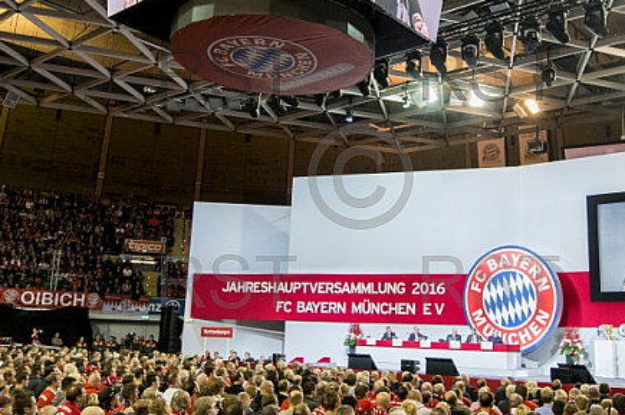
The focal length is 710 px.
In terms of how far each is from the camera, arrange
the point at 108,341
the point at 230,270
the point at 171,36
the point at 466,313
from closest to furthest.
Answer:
the point at 171,36 → the point at 466,313 → the point at 230,270 → the point at 108,341

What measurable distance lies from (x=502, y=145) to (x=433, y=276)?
9393mm

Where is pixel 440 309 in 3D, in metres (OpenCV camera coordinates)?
(3.69, 2.92, 20.39)

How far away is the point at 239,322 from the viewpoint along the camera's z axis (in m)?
25.4

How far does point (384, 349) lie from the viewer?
21.4 metres

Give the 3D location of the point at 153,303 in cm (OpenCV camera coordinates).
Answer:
(-667, 403, 3075)

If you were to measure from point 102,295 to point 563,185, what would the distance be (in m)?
19.4

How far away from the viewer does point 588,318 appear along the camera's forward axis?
1800cm

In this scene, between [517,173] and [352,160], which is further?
[352,160]

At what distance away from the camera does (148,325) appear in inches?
1281

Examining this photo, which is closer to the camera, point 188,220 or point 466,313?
point 466,313

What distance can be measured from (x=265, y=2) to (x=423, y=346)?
1269 cm

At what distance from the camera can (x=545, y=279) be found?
740 inches

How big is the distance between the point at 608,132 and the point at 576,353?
441 inches

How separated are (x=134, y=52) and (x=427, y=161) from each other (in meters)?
12.8

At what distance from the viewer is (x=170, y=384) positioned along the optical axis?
1153cm

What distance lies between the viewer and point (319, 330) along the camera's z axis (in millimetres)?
22794

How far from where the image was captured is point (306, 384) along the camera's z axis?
451 inches

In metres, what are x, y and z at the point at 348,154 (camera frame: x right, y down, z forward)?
(1.67, -2.43, 32.36)

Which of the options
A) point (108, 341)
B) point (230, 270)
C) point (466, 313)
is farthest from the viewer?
point (108, 341)

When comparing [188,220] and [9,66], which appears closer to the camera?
[9,66]

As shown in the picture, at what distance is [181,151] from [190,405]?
2644cm

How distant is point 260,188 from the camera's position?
33851 mm
